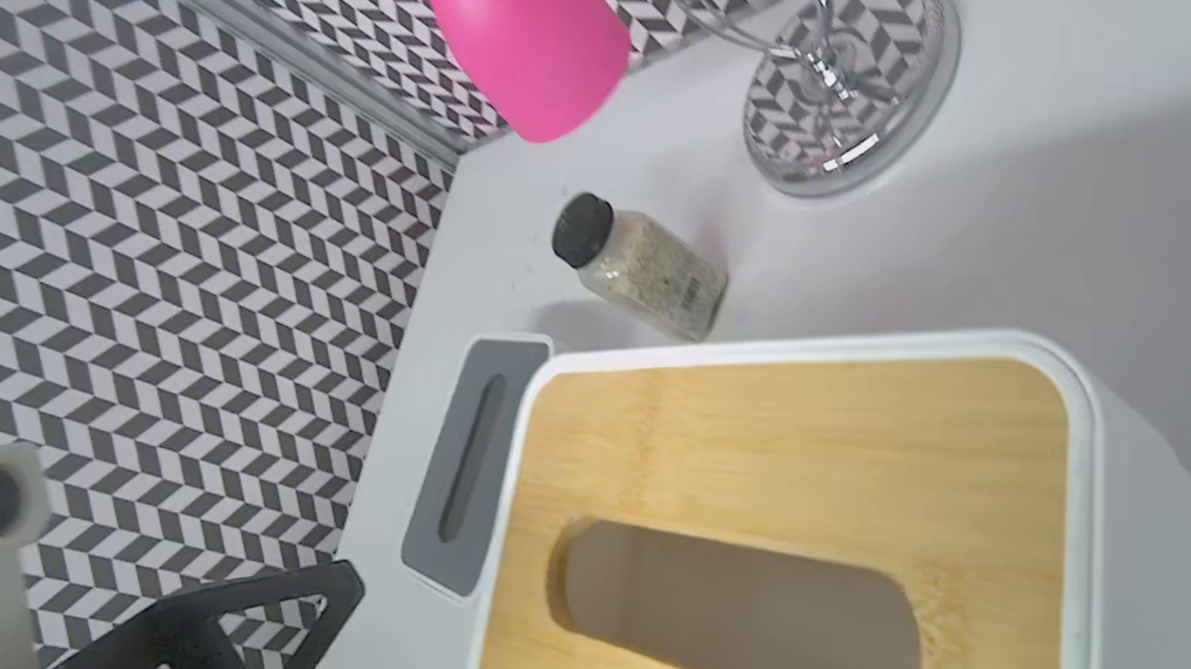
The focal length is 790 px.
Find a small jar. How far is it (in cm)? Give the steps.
Pixel: (634, 263)
Edge pixels: (556, 220), (717, 306)
Span in the image = √((717 − 556)² + (306 − 220)²) = 183 px
Physical span ≈ 11.9 cm
Depth = focal length × physical span / span in the image = 790 × 11.9 / 183 = 51.4 cm
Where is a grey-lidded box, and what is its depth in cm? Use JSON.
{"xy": [453, 517], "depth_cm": 59.3}
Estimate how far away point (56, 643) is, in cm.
68.4
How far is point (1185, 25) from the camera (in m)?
0.372
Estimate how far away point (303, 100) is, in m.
0.870
